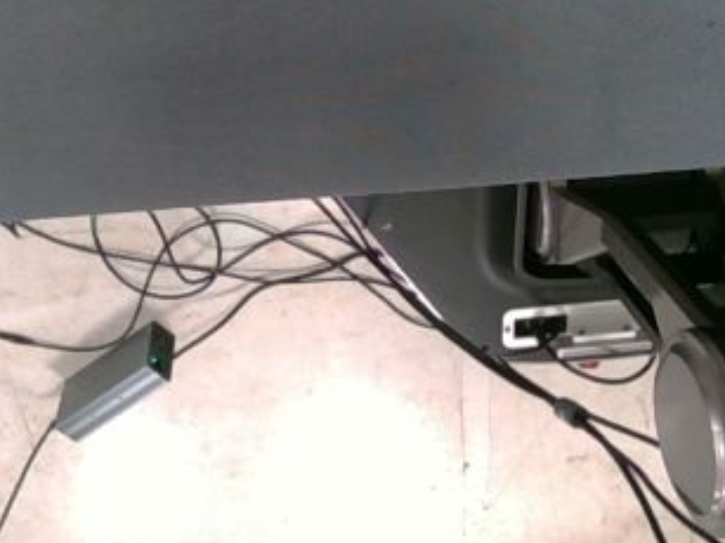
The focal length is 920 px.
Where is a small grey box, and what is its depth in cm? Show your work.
Pixel: (121, 376)
Edge pixels: (57, 419), (172, 342)
Apparent span = √((172 − 57)² + (419 − 342)²) = 138 px
Actual span ≈ 22.7 cm
Depth = focal length × actual span / apparent span = 920 × 22.7 / 138 = 151.3 cm
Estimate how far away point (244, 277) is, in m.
1.38
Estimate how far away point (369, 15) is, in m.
0.21
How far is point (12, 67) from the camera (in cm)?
21.5
